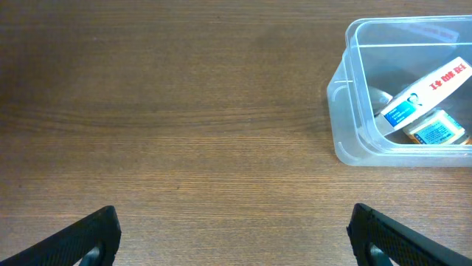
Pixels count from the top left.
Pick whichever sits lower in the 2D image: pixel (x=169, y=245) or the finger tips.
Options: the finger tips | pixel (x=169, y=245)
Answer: pixel (x=169, y=245)
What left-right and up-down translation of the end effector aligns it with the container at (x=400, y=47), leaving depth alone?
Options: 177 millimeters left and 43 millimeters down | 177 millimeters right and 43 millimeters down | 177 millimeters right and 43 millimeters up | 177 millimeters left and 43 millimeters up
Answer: 177 millimeters right and 43 millimeters up
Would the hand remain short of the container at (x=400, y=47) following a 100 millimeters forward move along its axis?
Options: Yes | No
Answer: Yes
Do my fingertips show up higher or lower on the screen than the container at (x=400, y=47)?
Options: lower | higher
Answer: lower
